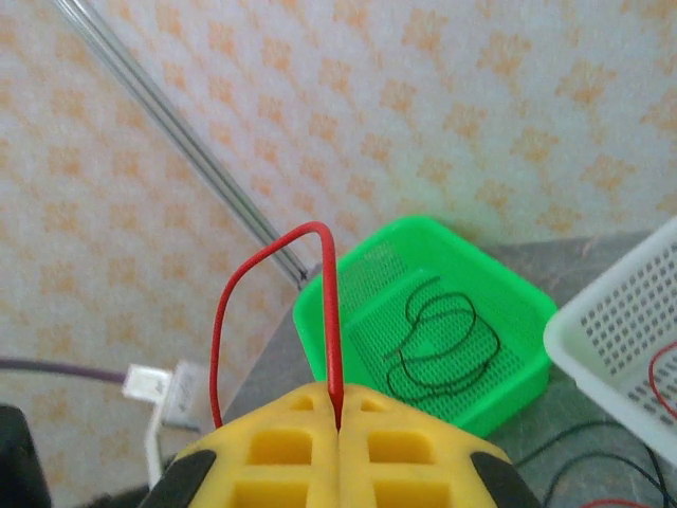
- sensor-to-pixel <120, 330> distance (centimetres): 68.6
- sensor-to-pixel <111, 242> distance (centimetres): 68.9
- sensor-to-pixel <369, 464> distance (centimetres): 6.0
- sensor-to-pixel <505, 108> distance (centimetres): 50.8
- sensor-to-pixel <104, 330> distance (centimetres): 66.8
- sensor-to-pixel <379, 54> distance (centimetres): 52.7
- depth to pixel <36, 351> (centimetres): 59.8
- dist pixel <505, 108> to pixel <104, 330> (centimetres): 68.3
